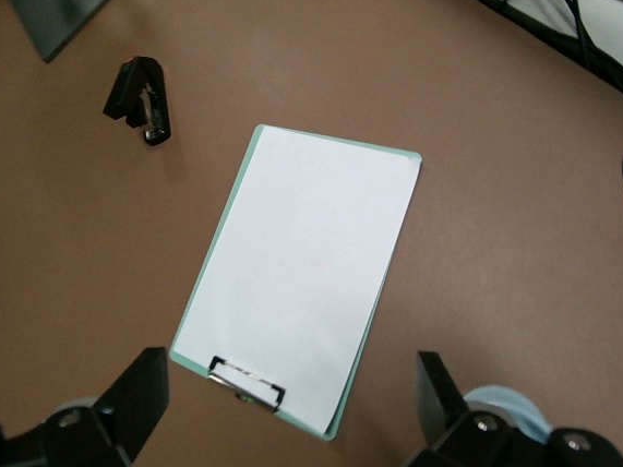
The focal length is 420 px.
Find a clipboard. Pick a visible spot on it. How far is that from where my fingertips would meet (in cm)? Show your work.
Where the fingertips would meet: pixel (295, 360), depth ~ 16.4 cm
Clipboard: pixel (275, 322), depth ~ 46.2 cm
Forward = object depth - fingertip depth = 46.2 - 16.4 = 29.8 cm
Right of the fingertips ~ -4.2 cm
Down from the fingertips ~ 6.7 cm
Total distance = sqrt(forward**2 + right**2 + down**2) = sqrt(29.8**2 + (-4.2)**2 + 6.7**2) = 30.8 cm
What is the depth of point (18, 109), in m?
0.76
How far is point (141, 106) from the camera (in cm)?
57.4
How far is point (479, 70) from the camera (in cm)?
46.2
